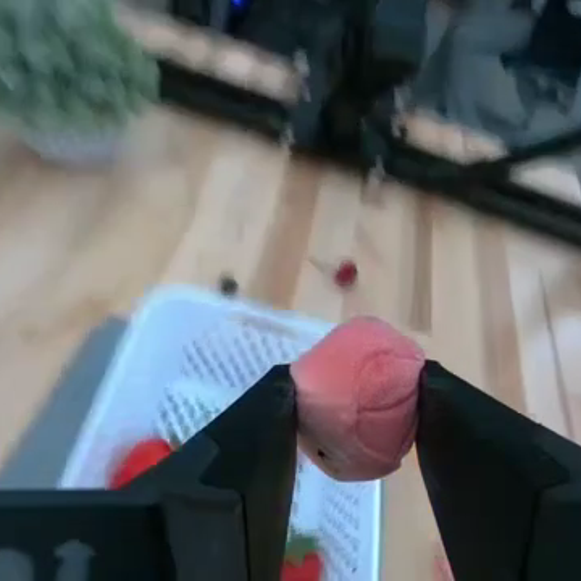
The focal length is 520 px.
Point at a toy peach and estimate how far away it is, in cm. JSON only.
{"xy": [359, 397], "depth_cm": 9.7}
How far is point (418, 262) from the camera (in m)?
0.539
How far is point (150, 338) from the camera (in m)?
0.321
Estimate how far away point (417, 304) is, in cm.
49.9
